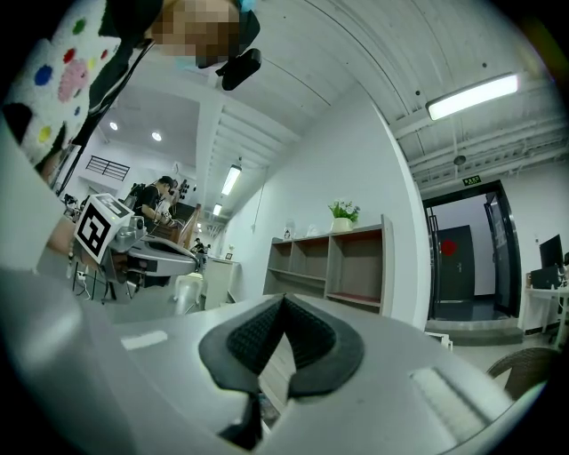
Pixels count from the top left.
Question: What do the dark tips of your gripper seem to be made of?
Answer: They look like black rubber or a similar soft plastic with a textured surface.

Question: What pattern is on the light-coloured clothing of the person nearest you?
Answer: Colourful dots or blobs on white

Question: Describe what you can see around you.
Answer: I'm in a bright indoor space with white walls and a white ceiling fitted with long lights, and my dark gripper tips are in front of me. A shelf unit with a green potted plant on top stands against the wall, and there's a dark-framed doorway to the right. On the left, someone is close by in dotted clothing, and another person in dark clothes is further back among some equipment.

Question: Distance of the plant seen at (344, 212) from the lens in meters?
Answer: 0.613 m.

Question: The surface at (322, 194) is less than 0.5 m from camera, true? Yes or no?
Answer: No.

Question: Give an estimate of the distance between the plant seen at (344, 212) and the surface at (305, 287). (Unit: meters)
Answer: 0.543 m.

